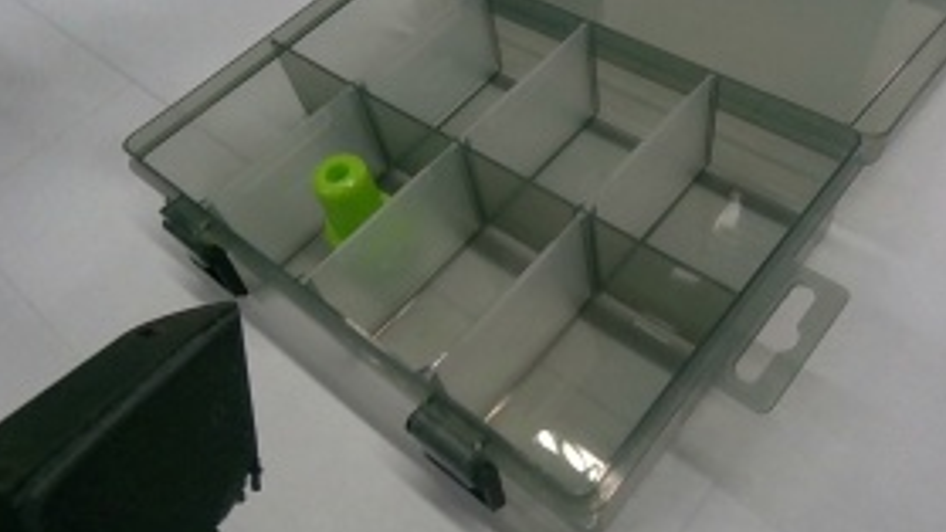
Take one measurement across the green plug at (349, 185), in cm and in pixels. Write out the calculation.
Physical span: about 1.9 cm
Edges: (326, 209), (369, 166)
Span in the image = sqrt((369 - 326)^2 + (209 - 166)^2) = 61 px
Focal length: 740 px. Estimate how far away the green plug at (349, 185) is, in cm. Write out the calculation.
Depth = focal length * physical span / span in the image = 740 * 1.9 / 61 = 23.0 cm
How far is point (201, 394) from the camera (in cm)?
7.7
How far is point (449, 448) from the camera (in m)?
0.18
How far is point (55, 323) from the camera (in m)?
0.26
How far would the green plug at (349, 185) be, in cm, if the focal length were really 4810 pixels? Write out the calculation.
Depth = focal length * physical span / span in the image = 4810 * 1.9 / 61 = 149.8 cm
